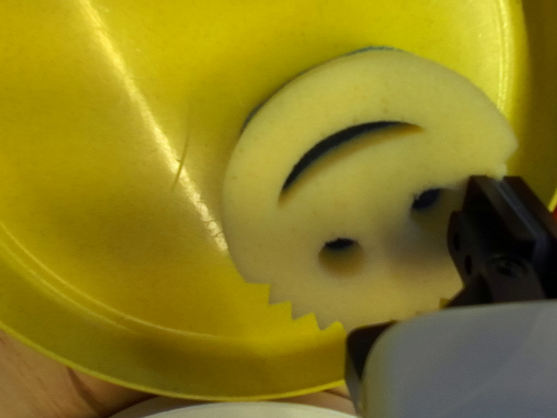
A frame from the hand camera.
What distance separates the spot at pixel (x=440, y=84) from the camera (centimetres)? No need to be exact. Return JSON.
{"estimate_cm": 13}

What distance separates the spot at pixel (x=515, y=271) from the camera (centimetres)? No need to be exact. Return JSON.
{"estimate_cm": 11}

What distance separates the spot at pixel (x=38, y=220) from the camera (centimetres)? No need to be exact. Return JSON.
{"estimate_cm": 19}

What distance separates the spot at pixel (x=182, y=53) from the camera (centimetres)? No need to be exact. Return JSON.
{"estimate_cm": 17}

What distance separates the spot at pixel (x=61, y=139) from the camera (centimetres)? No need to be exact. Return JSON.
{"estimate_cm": 18}

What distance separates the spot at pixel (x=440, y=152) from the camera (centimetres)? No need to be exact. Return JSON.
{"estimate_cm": 14}

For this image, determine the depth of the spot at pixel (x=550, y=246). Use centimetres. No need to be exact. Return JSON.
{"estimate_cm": 11}

